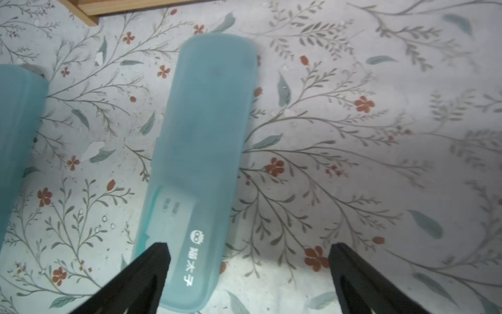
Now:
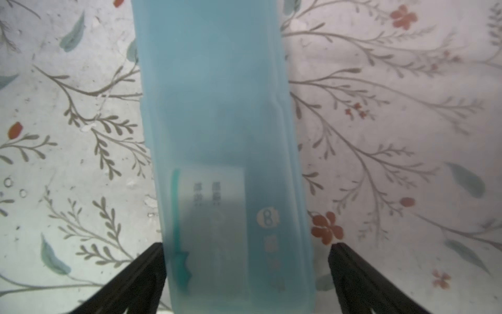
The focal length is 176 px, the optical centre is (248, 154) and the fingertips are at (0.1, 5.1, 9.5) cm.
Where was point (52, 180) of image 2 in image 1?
[130, 218]
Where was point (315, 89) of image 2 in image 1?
[302, 155]
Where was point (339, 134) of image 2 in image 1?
[322, 187]
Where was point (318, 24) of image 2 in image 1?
[302, 111]
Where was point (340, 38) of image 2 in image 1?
[318, 120]
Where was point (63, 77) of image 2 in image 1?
[141, 151]
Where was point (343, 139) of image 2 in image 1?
[324, 191]
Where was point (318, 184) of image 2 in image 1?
[308, 224]
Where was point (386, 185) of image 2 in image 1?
[360, 226]
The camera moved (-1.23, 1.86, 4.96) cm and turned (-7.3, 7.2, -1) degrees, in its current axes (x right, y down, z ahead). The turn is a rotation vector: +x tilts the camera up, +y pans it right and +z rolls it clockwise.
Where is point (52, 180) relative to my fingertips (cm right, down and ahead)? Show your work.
Same point in image 1: (130, 218)
Lens distortion: small
With the camera's turn undone = (130, 218) rotated by (7.3, -7.2, 1) degrees = (99, 196)
Disparity in x = 99 - 52 = 47 px
Pixels from centre = 99 - 248 = -149 px
Depth = (focal length * move right - pixels from centre * move ahead) / disparity = (176 * (-1.23) - (-149) * 4.96) / 47 = (-216.48 - (-739.04)) / 47 = 522.56 / 47 = 11.1 cm
Right of the camera: about -12.5 cm
Down from the camera: about 1.5 cm
From the fingertips = (right, down, depth) - fingertips = (-12.5, 1.5, 11.1) - (0.1, 5.1, 9.5) = (-12.6, -3.6, 1.6) cm
Would the fingertips close on that exact spot? no
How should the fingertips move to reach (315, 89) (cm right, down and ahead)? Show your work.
Same point in image 1: (302, 155)
Lens distortion: small, but non-square pixels can throw off triangulation
Depth by eye: about 10.5 cm
Right of the camera: about 4.0 cm
Down from the camera: about -3.7 cm
From the fingertips = (right, down, depth) - fingertips = (4.0, -3.7, 10.5) - (0.1, 5.1, 9.5) = (3.9, -8.8, 1.0) cm
Would the fingertips close on that exact spot? no
